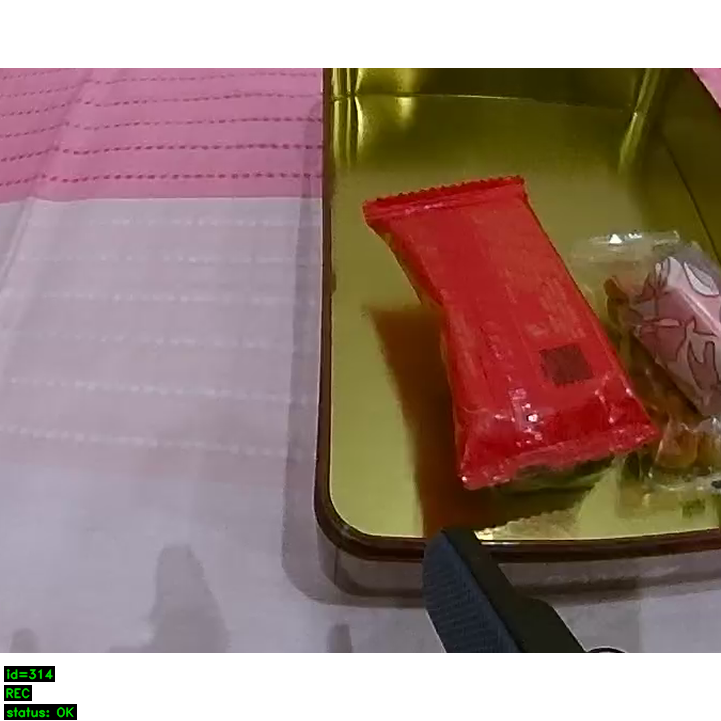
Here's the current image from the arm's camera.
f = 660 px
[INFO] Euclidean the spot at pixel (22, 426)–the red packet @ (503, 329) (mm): 165
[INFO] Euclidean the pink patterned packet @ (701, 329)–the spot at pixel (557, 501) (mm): 70
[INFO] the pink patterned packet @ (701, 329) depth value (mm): 181
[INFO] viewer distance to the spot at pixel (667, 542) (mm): 151
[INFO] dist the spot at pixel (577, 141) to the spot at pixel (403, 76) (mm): 90
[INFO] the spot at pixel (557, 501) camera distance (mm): 203
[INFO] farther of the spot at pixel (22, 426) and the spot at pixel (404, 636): spot at pixel (22, 426)
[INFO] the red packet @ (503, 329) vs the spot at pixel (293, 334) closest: red packet @ (503, 329)
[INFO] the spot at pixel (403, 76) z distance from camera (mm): 298
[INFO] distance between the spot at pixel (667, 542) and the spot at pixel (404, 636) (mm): 79
